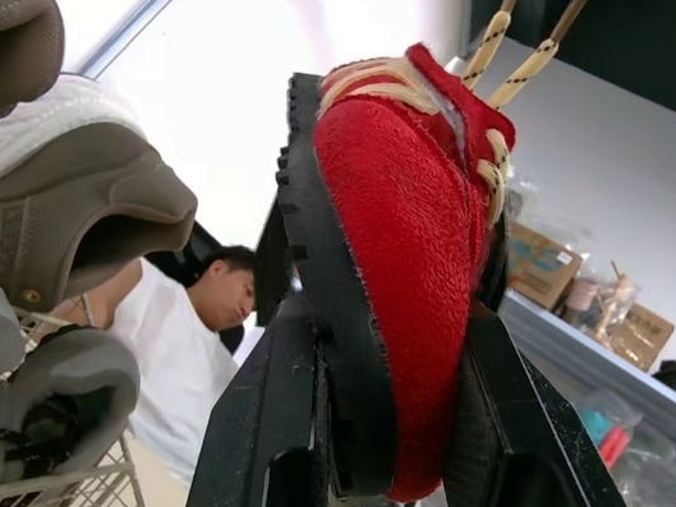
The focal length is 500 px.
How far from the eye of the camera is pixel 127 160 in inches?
10.02

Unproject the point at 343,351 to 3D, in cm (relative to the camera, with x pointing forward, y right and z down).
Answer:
(6.9, 0.1, 1.3)

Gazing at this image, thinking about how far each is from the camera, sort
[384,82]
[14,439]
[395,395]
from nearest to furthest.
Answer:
1. [395,395]
2. [384,82]
3. [14,439]

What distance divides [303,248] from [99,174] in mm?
205

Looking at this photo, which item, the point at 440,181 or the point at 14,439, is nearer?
the point at 440,181

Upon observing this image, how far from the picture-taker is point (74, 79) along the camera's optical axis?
0.268 metres

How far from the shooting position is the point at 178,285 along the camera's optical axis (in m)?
1.243

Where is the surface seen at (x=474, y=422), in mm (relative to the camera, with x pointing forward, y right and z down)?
(66, 18, 22)

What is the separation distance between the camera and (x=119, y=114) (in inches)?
10.68

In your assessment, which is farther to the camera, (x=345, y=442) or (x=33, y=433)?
(x=33, y=433)

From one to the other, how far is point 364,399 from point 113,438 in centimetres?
22.4

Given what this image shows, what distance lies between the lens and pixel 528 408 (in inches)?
2.52

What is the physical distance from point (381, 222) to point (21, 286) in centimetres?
22.0

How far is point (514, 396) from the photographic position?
6.5cm

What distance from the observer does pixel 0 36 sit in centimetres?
15.6

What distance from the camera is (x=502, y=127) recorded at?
0.101 m

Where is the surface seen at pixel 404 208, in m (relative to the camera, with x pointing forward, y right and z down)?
(0.075, 0.010, -0.007)

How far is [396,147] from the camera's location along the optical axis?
0.268ft

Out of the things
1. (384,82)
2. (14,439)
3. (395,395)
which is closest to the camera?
(395,395)

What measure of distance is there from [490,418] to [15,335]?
0.473 ft

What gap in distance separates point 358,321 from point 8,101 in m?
0.163

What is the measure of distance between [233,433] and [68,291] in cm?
23.8

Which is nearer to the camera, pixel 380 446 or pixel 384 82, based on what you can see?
pixel 380 446
